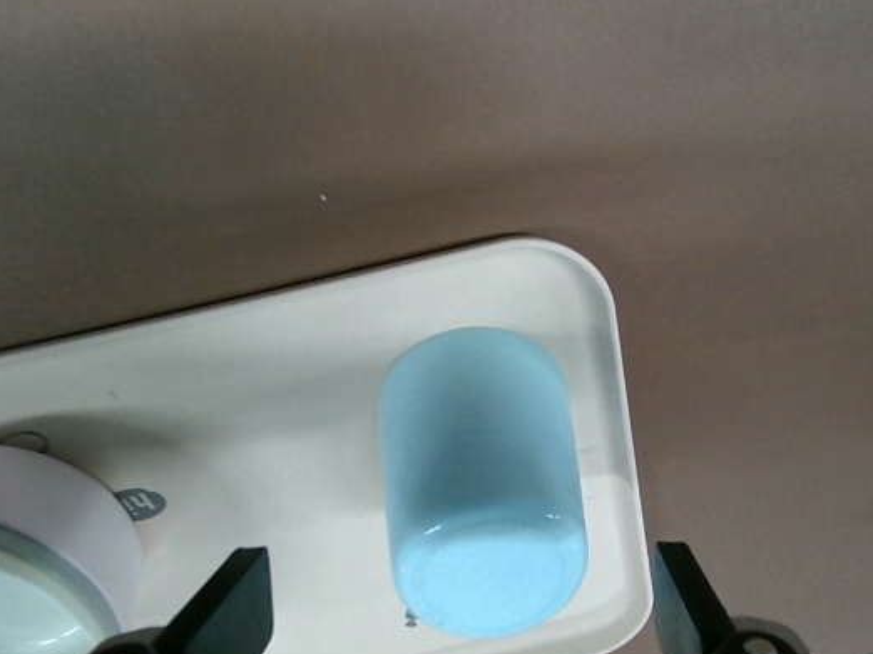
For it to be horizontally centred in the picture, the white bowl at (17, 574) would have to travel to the right.
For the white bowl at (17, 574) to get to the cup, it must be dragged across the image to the right.
